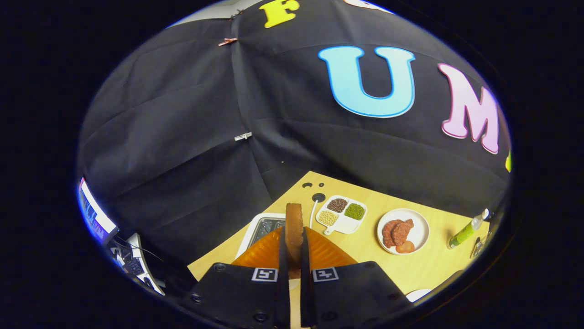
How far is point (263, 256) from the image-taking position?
0.283ft

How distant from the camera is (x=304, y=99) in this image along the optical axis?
56.7 cm

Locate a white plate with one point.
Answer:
(419, 224)

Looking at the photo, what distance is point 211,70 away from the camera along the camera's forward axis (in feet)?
1.611

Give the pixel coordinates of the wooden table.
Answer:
(410, 264)

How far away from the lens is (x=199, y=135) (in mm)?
589

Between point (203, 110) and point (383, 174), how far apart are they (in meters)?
0.878

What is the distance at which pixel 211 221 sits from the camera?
728mm

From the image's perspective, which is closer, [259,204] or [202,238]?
[202,238]

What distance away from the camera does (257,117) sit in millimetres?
760

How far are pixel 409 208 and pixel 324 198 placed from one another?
369 millimetres

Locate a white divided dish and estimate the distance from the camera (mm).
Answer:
(342,214), 490 mm

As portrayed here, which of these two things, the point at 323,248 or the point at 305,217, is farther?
the point at 305,217

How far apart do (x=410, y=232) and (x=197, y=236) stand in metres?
1.032

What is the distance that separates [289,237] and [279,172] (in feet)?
2.861

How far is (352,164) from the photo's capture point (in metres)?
0.628

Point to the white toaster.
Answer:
(255, 226)

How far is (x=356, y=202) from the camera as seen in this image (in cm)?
52.6

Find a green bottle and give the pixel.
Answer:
(465, 232)

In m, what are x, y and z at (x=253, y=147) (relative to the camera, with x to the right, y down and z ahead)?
(-0.256, -0.161, 0.866)

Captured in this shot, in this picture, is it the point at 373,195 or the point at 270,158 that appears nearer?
the point at 373,195

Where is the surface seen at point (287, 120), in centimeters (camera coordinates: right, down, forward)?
(-4.4, -28.2, 70.2)
